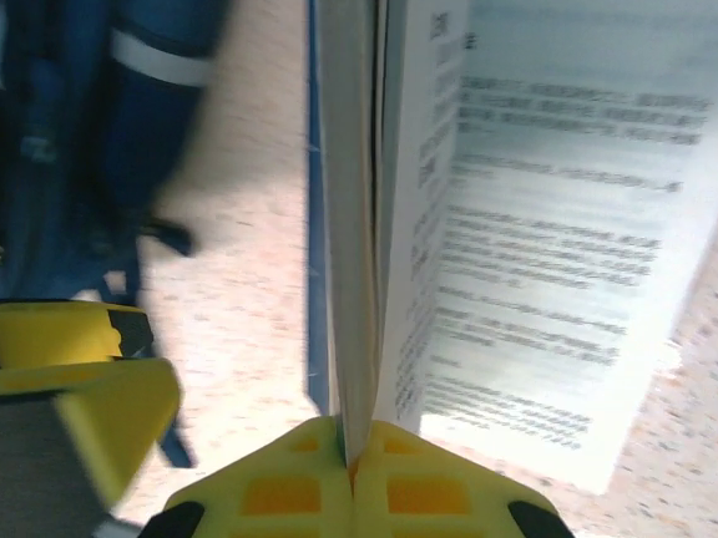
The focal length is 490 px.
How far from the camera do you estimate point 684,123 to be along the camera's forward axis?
0.463 ft

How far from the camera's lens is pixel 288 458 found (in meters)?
0.075

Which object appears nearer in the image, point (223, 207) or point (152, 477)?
point (223, 207)

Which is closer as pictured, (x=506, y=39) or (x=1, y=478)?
(x=1, y=478)

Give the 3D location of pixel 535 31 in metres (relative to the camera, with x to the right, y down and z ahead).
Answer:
(0.055, -0.074, 0.151)

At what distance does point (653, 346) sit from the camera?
0.540 ft

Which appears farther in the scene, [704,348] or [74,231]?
[74,231]

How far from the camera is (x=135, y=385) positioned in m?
0.131

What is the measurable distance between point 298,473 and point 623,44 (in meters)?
0.146

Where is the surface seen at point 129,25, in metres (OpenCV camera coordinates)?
(-0.084, -0.089, 0.174)

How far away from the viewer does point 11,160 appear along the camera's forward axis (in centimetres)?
22.4

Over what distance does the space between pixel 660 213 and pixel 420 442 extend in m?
0.118

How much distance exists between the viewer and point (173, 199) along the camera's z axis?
0.812 ft

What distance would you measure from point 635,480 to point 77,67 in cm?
26.9

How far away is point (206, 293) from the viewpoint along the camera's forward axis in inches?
10.21

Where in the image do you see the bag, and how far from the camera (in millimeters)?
(72, 112), 203 millimeters

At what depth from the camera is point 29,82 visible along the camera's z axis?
0.658 ft
